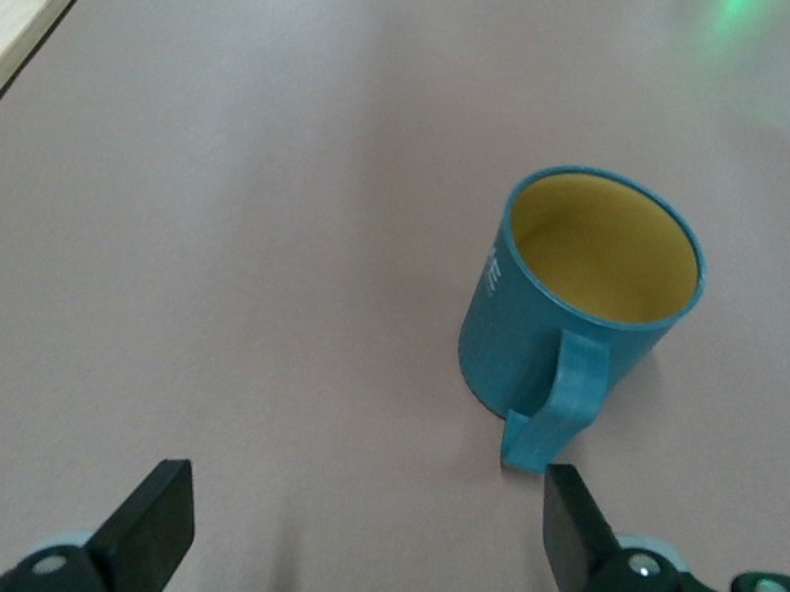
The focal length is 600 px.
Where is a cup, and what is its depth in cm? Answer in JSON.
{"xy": [594, 269], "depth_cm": 27.4}
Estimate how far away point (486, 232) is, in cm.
34.8
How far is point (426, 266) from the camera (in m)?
0.32
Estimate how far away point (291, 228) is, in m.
0.33
